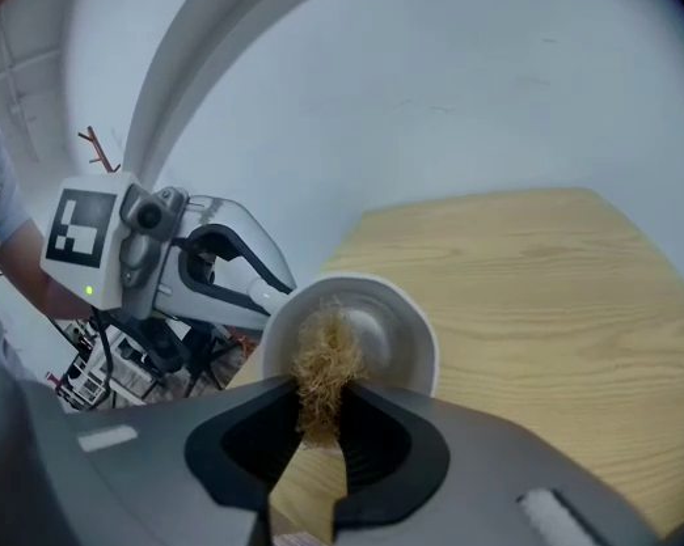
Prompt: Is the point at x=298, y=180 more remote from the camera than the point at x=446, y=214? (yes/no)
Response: yes

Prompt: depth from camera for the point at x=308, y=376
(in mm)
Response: about 93 millimeters

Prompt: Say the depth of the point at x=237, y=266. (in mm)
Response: about 1043 millimeters

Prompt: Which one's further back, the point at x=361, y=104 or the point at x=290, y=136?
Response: the point at x=290, y=136

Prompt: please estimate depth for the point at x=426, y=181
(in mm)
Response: about 449 millimeters

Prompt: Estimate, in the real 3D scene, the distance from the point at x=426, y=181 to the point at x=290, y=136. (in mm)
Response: about 381 millimeters

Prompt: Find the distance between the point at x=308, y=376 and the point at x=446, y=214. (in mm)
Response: about 407 millimeters

